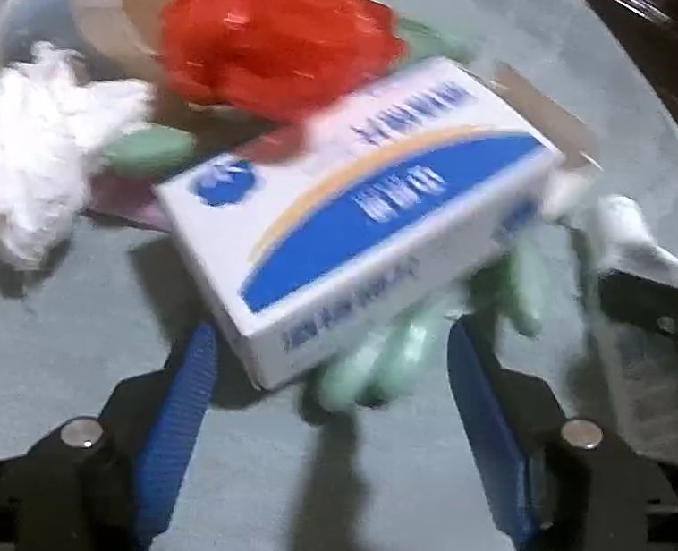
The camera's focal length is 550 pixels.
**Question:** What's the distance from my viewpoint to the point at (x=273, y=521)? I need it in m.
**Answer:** 0.14

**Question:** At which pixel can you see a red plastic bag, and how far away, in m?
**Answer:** (x=274, y=39), 0.14 meters

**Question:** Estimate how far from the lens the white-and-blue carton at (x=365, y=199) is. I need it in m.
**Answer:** 0.14

